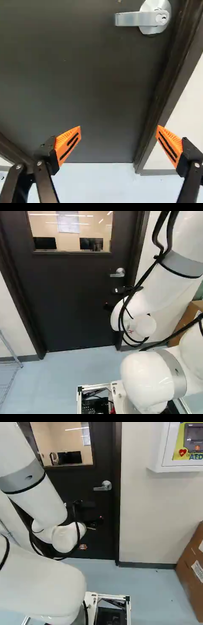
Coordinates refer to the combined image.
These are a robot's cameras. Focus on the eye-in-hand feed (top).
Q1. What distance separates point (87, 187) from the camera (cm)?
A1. 81.1

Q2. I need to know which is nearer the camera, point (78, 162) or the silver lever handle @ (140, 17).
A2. silver lever handle @ (140, 17)

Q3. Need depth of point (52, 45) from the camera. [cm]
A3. 34.1

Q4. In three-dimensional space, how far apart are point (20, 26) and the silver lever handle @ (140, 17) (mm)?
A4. 332

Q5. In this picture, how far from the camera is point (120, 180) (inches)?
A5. 31.8

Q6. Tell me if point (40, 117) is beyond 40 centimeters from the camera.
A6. yes

